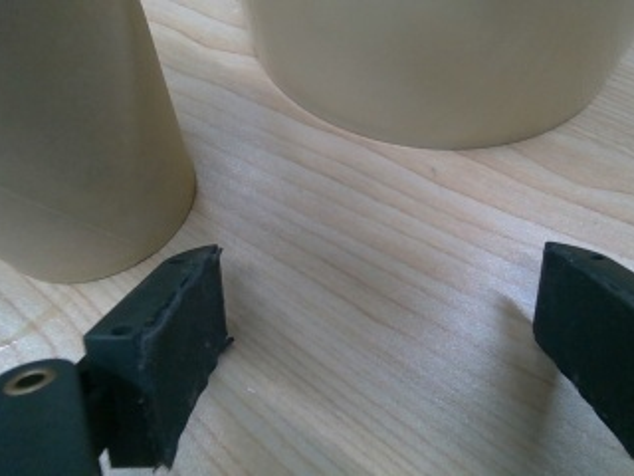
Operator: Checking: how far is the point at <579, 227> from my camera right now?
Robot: 113mm.
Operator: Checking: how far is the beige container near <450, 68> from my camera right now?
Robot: 105mm.
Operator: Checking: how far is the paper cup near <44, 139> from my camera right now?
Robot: 73mm.
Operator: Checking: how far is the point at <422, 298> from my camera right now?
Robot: 106mm.
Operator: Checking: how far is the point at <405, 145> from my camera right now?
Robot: 130mm.
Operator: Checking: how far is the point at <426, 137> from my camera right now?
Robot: 125mm.
